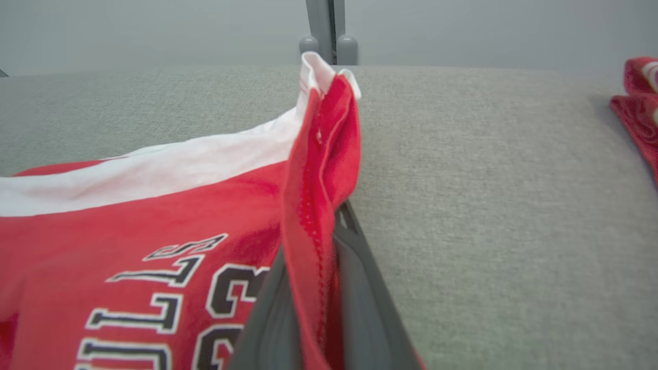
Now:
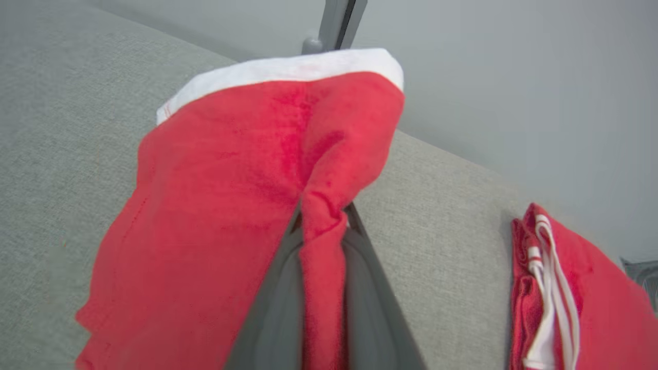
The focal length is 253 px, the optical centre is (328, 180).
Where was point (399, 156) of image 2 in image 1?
[424, 80]
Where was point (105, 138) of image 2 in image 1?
[104, 150]
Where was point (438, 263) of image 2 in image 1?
[524, 172]
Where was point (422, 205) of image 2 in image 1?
[473, 115]
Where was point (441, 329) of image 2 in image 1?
[567, 256]
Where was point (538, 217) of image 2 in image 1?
[647, 66]
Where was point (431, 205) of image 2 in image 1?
[485, 113]
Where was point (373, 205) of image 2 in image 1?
[405, 131]
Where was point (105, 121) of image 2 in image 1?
[105, 136]
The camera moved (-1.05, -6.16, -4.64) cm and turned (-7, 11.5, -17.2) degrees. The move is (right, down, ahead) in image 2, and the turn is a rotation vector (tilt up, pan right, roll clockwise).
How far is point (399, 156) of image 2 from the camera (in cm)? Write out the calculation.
Same point in image 1: (424, 80)
Lens distortion: small
Corrected for the turn = (424, 80) rotated by (7, -11.5, 17.2) degrees = (402, 76)
Shift in y = 76 − 156 = -80 px
Pixels from centre = 76 − 180 = -104 px
Depth = (focal length × move down − pixels from centre × move ahead) / shift = (253 × (-6.16) − (-104) × (-4.64)) / (-80) = (-1558.48 − 482.56) / (-80) = -2041.04 / (-80) = 25.5 cm
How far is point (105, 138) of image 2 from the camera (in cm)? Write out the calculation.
Same point in image 1: (104, 150)
Lens distortion: too large to triangulate
Estimated depth ≈ 18.2 cm
